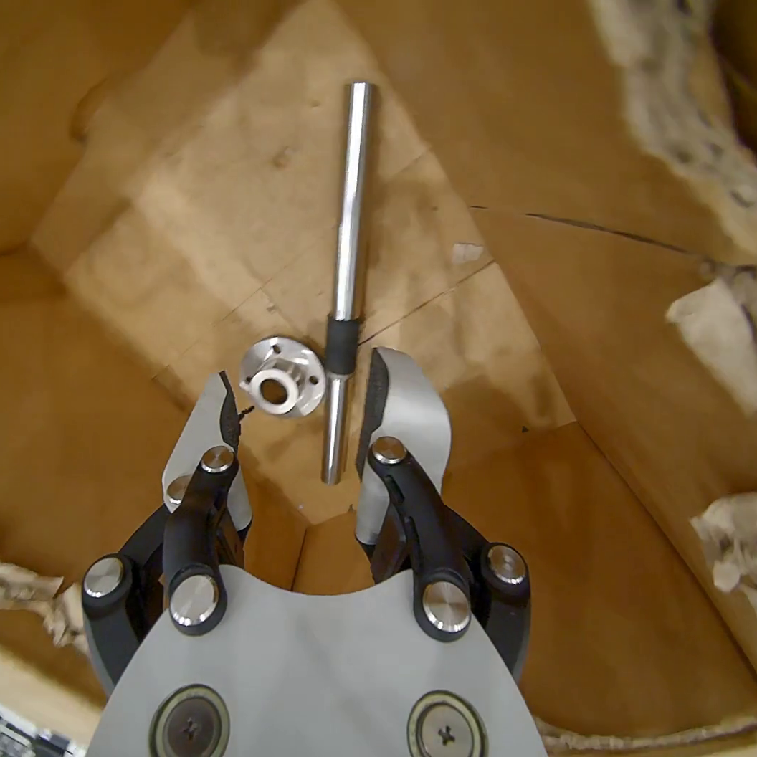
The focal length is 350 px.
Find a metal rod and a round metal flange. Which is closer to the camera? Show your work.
Metal rod: pixel (348, 236), depth ≈ 16.3 cm
Round metal flange: pixel (284, 386), depth ≈ 21.2 cm
Compare the depths: 16.3 < 21.2
Closer to the camera: metal rod
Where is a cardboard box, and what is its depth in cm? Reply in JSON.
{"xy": [74, 445], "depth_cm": 18.2}
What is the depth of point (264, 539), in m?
0.252
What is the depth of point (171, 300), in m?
0.213
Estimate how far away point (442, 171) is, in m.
0.155
